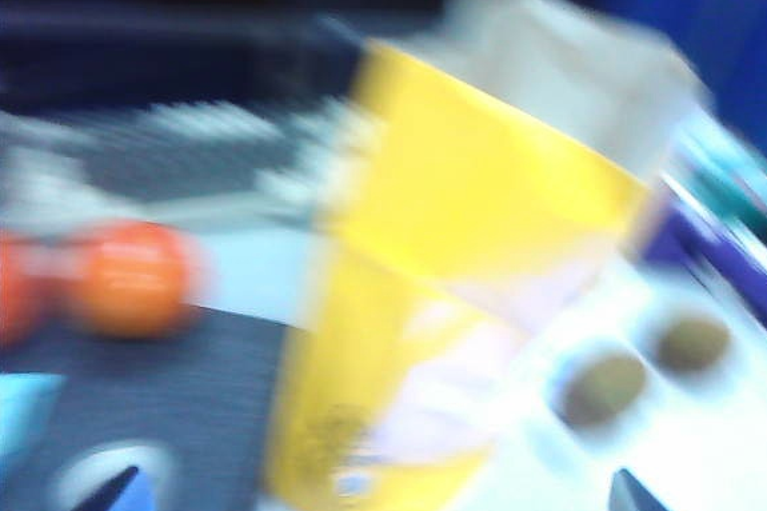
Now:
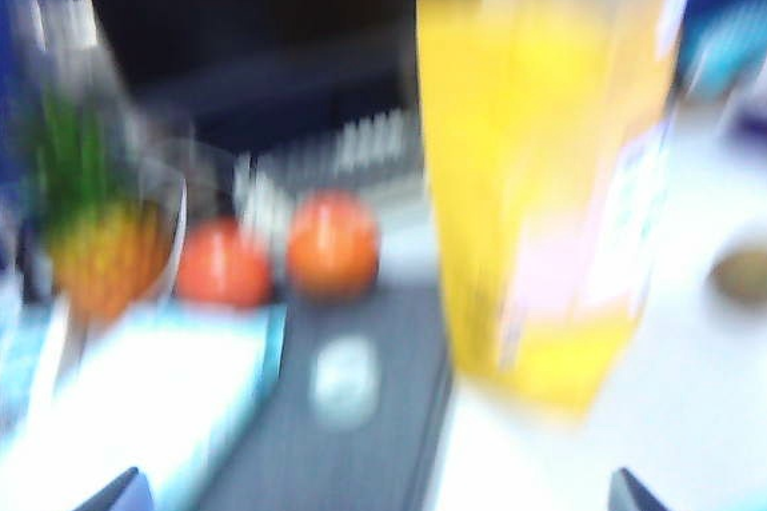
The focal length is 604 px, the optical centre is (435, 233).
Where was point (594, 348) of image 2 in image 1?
[447, 485]
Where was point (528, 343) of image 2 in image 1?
[380, 479]
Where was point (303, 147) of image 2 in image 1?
[119, 112]
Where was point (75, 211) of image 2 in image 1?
out of view
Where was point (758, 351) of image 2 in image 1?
[591, 481]
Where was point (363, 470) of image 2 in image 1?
out of view
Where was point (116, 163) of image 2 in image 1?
out of view
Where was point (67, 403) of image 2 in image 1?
out of view
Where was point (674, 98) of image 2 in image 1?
hidden
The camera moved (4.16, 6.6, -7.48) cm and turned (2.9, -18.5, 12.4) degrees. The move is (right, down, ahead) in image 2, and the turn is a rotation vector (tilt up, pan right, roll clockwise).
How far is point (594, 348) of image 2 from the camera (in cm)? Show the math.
Same point in image 1: (447, 485)
Lens distortion: small
Without the rotation = (447, 485) rotated by (-2.9, 18.5, -12.4) degrees = (717, 511)
Shift in y = 511 − 348 = 163 px
Pixels from centre = 511 − 233 = 278 px
Depth = (focal length × move down − pixels from centre × move ahead) / shift = (604 × 6.6 − 278 × (-7.48)) / 163 = (3986.4 − (-2079.44)) / 163 = 6065.84 / 163 = 37.2 cm
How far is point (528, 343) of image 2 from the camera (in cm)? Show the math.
Same point in image 1: (380, 479)
Lens distortion: small
Without the rotation = (380, 479) rotated by (-2.9, 18.5, -12.4) degrees = (639, 510)
Shift in y = 510 − 343 = 167 px
Pixels from centre = 510 − 233 = 277 px
Depth = (focal length × move down − pixels from centre × move ahead) / shift = (604 × 6.6 − 277 × (-7.48)) / 167 = (3986.4 − (-2071.96)) / 167 = 6058.36 / 167 = 36.3 cm
